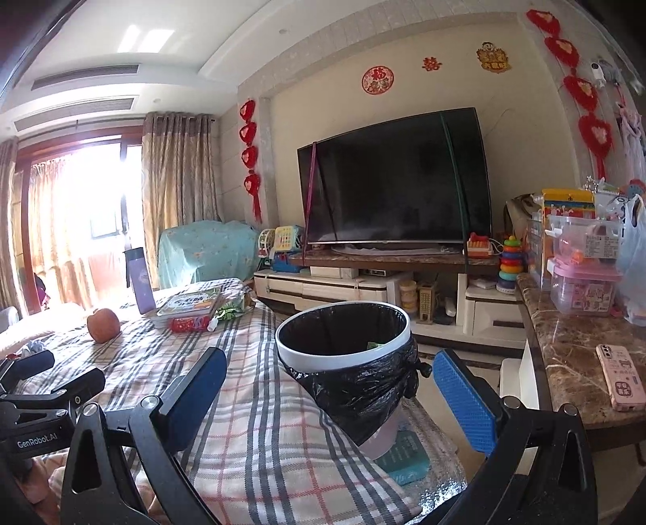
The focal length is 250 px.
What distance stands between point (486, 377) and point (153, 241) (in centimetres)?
290.7

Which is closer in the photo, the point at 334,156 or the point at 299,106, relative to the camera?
the point at 334,156

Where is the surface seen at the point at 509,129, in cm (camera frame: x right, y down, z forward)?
(101.0, -82.6, 91.9)

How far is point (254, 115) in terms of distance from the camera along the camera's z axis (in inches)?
76.36

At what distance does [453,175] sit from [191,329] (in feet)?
4.002

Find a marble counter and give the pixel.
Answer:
(573, 363)

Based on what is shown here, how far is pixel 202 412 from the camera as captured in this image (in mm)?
77

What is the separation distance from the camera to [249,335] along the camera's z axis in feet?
1.349

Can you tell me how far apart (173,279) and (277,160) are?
143.4 centimetres

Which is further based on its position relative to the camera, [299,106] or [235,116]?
[235,116]

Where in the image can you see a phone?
(620, 377)

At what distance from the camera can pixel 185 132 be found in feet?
7.140

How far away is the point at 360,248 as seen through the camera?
1.562 metres

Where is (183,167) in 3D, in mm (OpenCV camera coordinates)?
(-1628, -1234, 2262)

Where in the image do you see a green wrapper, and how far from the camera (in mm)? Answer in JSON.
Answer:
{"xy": [230, 308], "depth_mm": 510}

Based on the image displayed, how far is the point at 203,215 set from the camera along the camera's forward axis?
258.5 centimetres

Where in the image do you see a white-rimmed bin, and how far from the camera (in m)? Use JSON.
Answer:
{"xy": [342, 343], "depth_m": 0.461}

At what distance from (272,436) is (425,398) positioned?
79.3cm

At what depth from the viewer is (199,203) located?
251.8 centimetres

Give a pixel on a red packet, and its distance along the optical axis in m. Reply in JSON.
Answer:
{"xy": [189, 324], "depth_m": 0.441}

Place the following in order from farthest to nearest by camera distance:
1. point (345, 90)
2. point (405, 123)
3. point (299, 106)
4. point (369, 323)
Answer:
1. point (299, 106)
2. point (345, 90)
3. point (405, 123)
4. point (369, 323)

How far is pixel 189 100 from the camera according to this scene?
6.182 ft
